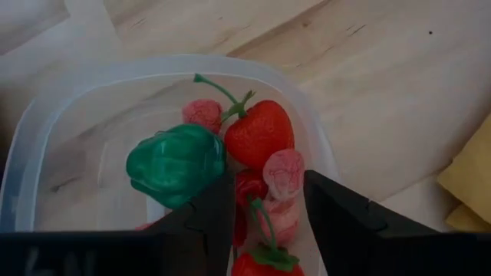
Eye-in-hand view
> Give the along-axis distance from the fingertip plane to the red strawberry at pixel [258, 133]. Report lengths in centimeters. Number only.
2.2
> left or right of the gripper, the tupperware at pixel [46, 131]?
left
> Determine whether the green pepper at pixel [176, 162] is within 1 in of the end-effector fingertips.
nope
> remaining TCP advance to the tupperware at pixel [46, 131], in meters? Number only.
0.080
